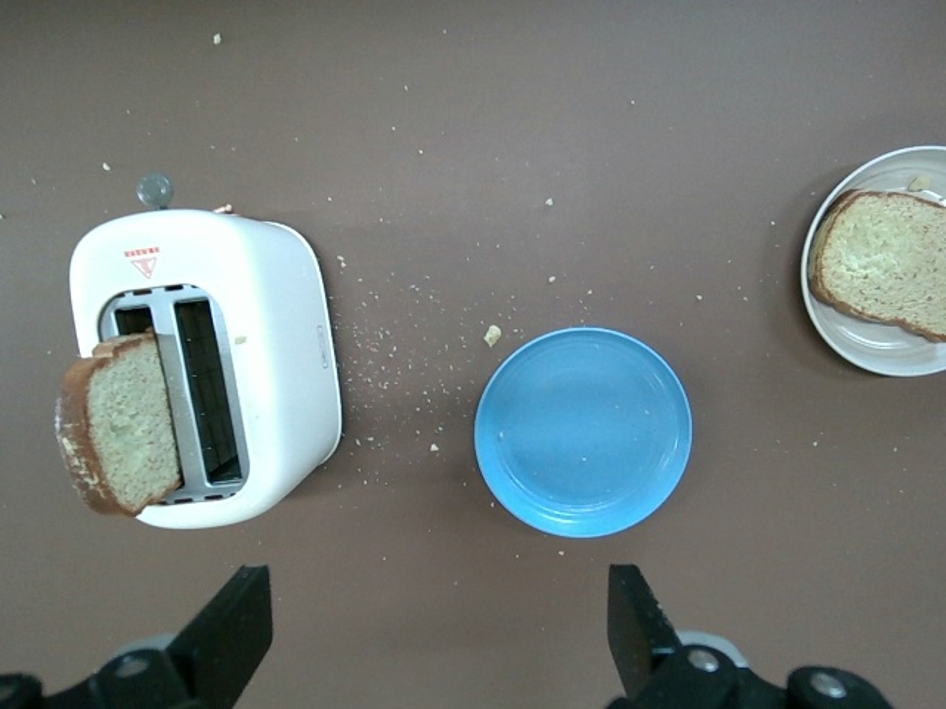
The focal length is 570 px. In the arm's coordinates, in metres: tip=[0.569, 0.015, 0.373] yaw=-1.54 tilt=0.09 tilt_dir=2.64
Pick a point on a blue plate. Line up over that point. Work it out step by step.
Blue plate: at (583, 435)
Where the gripper would land: (485, 360)
Gap right in the picture ≈ 0.092 m
Gap up in the picture ≈ -0.071 m
Picture right, in the arm's axes = (cos(yaw), sin(yaw)) = (cos(-1.54), sin(-1.54)) = (0.031, -1.000)
Picture up, in the arm's axes = (-sin(yaw), cos(yaw)) = (1.000, 0.031)
Move = gap right * picture right + gap up * picture up = 0.092 * (0.031, -1.000) + (-0.071) * (1.000, 0.031) = (-0.068, -0.094) m
New position = tip + move = (0.569, 0.015) + (-0.068, -0.094) = (0.501, -0.079) m
Distance to move = sqrt((-0.068)^2 + (-0.094)^2) = 0.116 m
Lined up before the move (within 0.02 m)? 0.116 >= 0.02, so no
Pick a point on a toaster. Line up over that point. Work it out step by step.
Toaster: at (228, 288)
Where the gripper would land: (485, 360)
Gap right in the picture ≈ -0.163 m
Gap up in the picture ≈ 0.077 m
Picture right, in the arm's axes = (cos(yaw), sin(yaw)) = (cos(-1.54), sin(-1.54)) = (0.031, -1.000)
Picture up, in the arm's axes = (-sin(yaw), cos(yaw)) = (1.000, 0.031)
Move = gap right * picture right + gap up * picture up = -0.163 * (0.031, -1.000) + 0.077 * (1.000, 0.031) = (0.072, 0.165) m
New position = tip + move = (0.569, 0.015) + (0.072, 0.165) = (0.641, 0.180) m
Distance to move = sqrt(0.072^2 + 0.165^2) = 0.180 m
Lined up before the move (within 0.02 m)? 0.180 >= 0.02, so no
